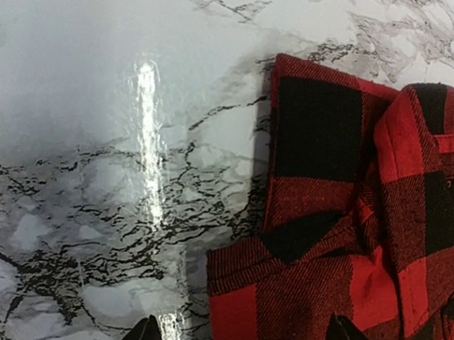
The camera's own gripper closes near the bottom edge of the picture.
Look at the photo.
Input: What forward distance along the approach axis separates the fingertips from the cloth at pixel (371, 281)? Report lengths in mm.
Output: 24 millimetres.
Input: Tell me which way, left or right, the TCP should go for the cloth at pixel (371, 281).
[1] left
[2] right
Output: [2]
